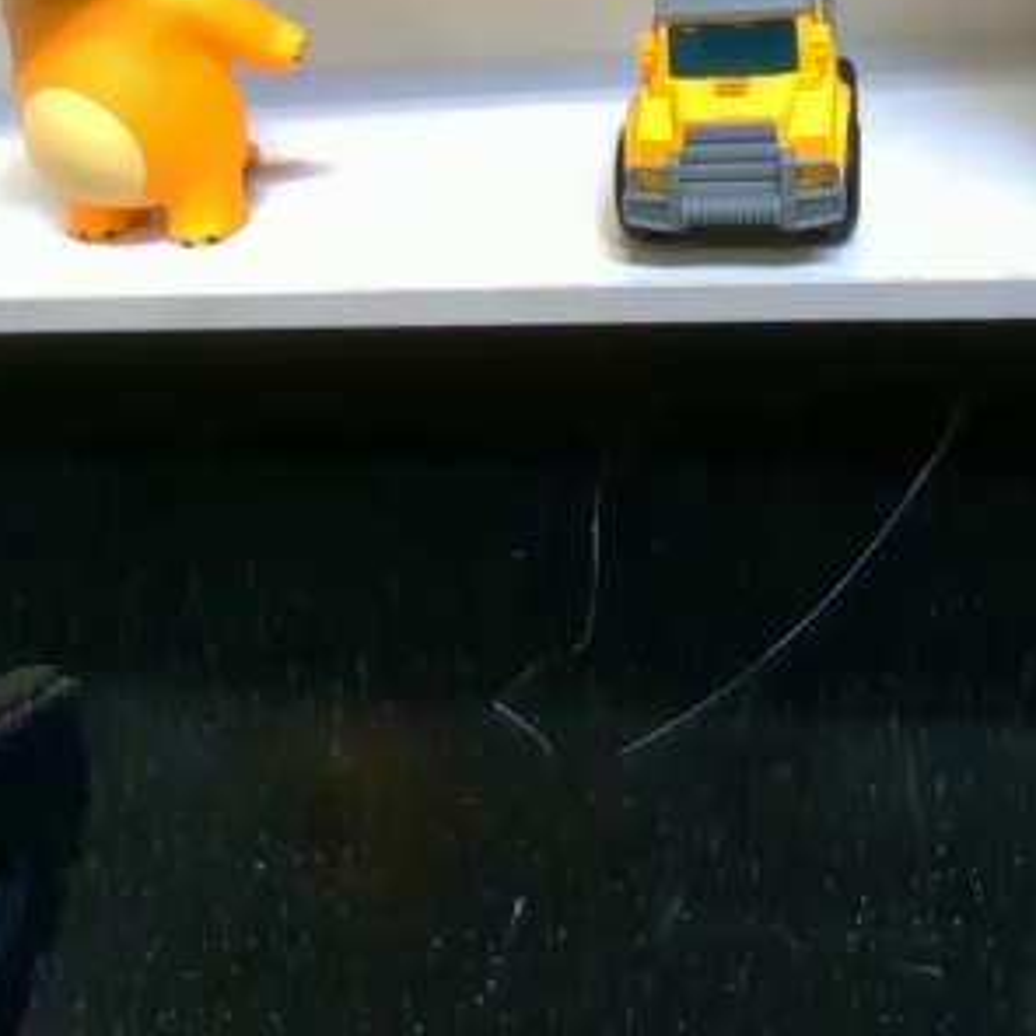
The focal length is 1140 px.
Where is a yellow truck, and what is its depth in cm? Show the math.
Position in the image: (736, 85)
Edge pixels: (642, 78), (852, 78)
Span in pixels = 852 - 642 = 210 px
True span ≈ 5.4 cm
Depth = focal length * true span / span in pixels = 1140 * 5.4 / 210 = 29.3 cm
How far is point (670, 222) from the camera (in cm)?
29.3
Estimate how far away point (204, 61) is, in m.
0.333
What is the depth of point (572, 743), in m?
0.292
